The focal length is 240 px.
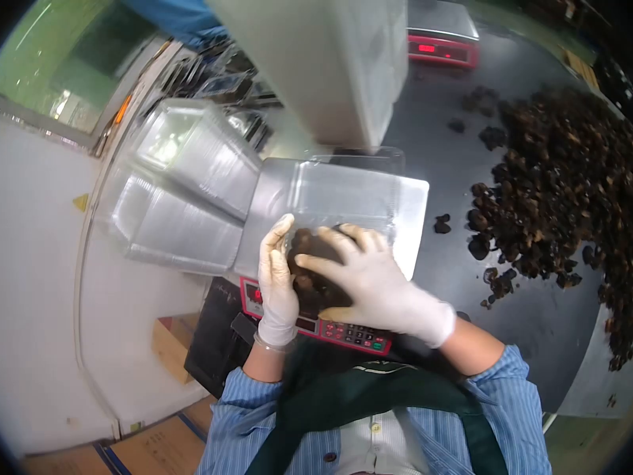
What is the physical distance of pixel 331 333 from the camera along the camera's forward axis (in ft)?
1.320

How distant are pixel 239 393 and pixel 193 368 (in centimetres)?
70.5

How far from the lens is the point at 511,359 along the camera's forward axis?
20.3 cm

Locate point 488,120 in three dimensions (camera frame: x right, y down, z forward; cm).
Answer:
(37.5, -26.0, 39.0)

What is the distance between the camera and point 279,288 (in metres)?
0.259

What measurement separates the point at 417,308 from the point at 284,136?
0.479 metres

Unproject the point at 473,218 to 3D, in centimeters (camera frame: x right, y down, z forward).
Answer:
(29.2, -3.8, 38.4)

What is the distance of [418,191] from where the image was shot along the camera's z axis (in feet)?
1.112

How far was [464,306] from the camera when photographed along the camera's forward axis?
377 mm

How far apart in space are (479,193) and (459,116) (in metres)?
0.180

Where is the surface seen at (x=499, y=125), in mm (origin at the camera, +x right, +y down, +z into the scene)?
(389, -244, 371)

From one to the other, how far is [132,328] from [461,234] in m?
1.266

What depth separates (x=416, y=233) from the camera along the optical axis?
0.333 meters

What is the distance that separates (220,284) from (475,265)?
0.810 meters

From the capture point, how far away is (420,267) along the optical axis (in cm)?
41.6

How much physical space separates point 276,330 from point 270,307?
3.1 centimetres

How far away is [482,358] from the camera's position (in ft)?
0.720

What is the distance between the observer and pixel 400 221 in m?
0.339
